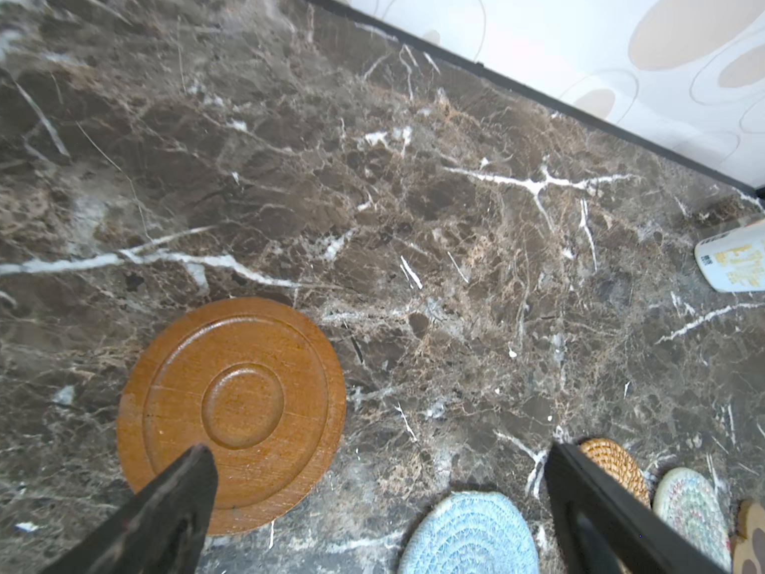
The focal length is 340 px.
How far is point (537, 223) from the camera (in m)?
0.308
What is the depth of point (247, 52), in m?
0.228
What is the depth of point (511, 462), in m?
0.244
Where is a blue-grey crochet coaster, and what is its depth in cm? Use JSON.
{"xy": [473, 535], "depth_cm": 21.3}
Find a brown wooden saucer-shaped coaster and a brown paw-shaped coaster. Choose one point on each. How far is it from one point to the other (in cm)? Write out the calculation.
Brown wooden saucer-shaped coaster: pixel (237, 383), depth: about 17.8 cm
Brown paw-shaped coaster: pixel (762, 545), depth: about 33.1 cm
Difference across the image: about 49.5 cm
Depth difference = 33.1 - 17.8 = 15.3 cm
Distance = sqrt(difference across the image^2 + depth difference^2) = sqrt(49.5^2 + 15.3^2) = 51.8 cm
